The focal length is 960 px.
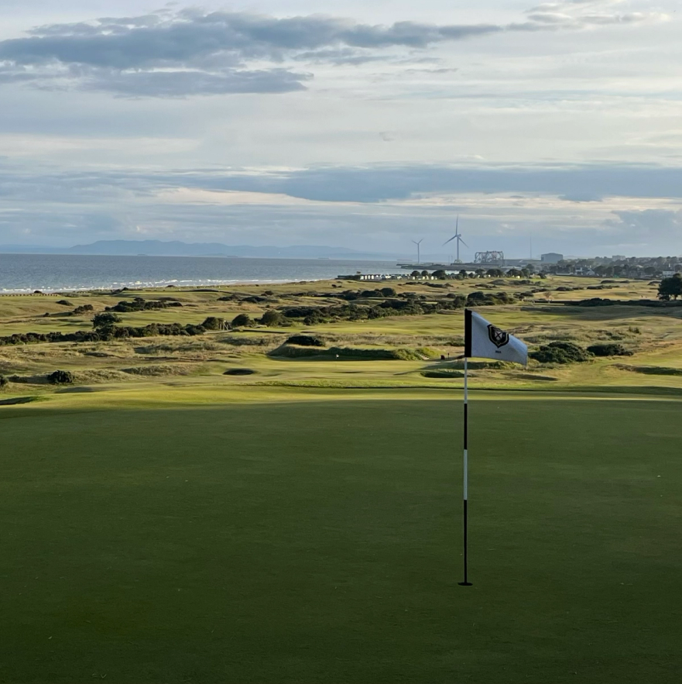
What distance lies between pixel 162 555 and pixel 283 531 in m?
1.41

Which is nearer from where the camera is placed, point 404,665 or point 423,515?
point 404,665

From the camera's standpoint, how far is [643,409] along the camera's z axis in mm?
21031

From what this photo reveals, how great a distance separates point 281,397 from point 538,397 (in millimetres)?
6526

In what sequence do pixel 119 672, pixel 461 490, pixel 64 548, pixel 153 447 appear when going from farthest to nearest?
pixel 153 447 → pixel 461 490 → pixel 64 548 → pixel 119 672

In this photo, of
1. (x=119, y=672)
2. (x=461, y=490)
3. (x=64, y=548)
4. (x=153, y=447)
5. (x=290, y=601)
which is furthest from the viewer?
(x=153, y=447)

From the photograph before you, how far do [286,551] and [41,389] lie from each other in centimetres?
2223

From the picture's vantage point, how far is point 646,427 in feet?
58.3

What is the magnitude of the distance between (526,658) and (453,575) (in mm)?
1935

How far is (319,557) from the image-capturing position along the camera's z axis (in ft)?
31.5

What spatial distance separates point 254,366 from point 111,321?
1007 inches

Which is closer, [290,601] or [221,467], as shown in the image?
[290,601]

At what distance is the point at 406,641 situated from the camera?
7574mm

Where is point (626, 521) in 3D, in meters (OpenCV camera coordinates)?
(3.33, 2.10, 11.21)

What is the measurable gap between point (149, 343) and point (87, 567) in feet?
123

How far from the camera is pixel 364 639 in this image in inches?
299

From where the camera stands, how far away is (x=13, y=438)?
617 inches

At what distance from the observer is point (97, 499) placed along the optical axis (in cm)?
1175

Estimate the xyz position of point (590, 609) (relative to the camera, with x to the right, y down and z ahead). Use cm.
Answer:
(216, 232, 834)

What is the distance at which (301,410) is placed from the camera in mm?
18984

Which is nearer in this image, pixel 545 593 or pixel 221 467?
pixel 545 593

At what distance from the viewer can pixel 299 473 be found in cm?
1323

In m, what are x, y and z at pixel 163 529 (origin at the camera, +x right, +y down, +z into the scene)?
(-1.96, 2.07, 10.60)
